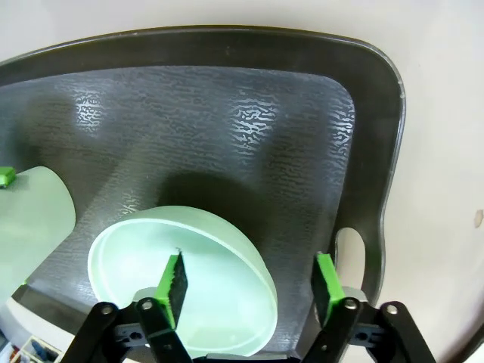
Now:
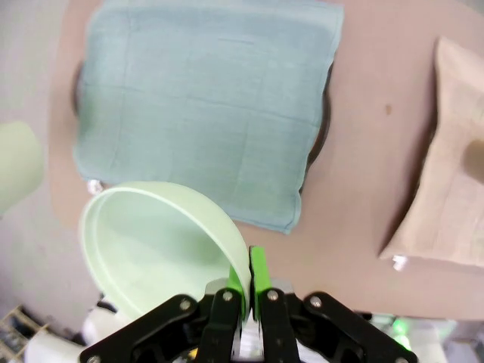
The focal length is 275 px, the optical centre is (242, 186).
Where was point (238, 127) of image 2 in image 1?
hidden
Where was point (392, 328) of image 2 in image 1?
out of view
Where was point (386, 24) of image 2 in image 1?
out of view
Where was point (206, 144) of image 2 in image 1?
hidden
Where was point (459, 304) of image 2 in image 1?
out of view
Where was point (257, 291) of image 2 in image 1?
on the gripper
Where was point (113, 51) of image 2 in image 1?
out of view
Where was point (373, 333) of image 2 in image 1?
on the gripper
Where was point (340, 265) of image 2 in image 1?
out of view
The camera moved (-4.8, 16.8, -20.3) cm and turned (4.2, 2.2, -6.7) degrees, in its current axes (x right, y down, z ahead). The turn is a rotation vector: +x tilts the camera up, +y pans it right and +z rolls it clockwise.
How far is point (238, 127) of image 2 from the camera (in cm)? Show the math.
In image 1: hidden, so can't triangulate
Depth ≈ 39.4 cm
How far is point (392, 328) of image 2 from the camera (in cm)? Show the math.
In image 1: out of view, so can't triangulate
Depth ≈ 62.1 cm
